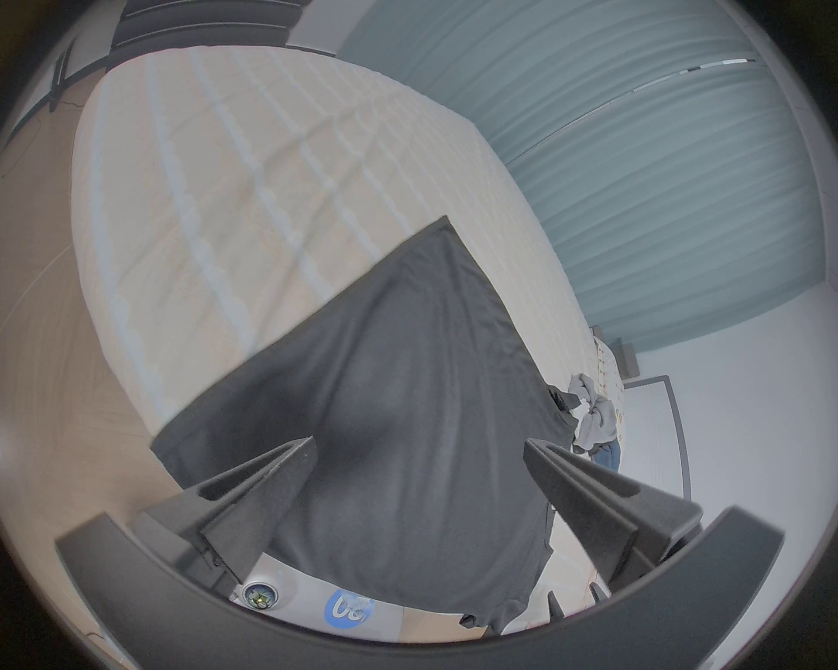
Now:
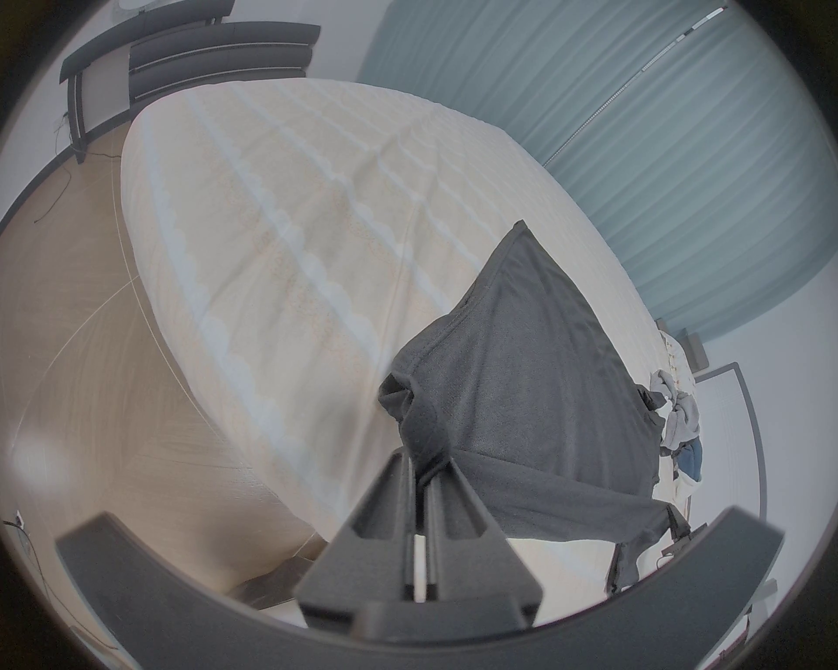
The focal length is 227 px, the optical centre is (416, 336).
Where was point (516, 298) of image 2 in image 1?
[411, 291]
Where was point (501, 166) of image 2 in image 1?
[450, 159]
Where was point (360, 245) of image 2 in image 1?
[252, 231]
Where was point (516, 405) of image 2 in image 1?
[382, 394]
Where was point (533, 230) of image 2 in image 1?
[457, 225]
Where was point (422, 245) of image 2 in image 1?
[317, 233]
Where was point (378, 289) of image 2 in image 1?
[259, 274]
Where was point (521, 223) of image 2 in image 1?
[445, 217]
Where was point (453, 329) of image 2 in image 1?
[326, 316]
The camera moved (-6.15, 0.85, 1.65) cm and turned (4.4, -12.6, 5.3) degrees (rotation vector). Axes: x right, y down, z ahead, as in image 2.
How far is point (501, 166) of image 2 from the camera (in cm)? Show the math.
In image 1: (450, 159)
Lens distortion: too large to triangulate
Depth by eye: about 45.8 cm
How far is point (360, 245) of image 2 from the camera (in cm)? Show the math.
In image 1: (252, 231)
Lens distortion: too large to triangulate
Depth by eye: about 16.8 cm
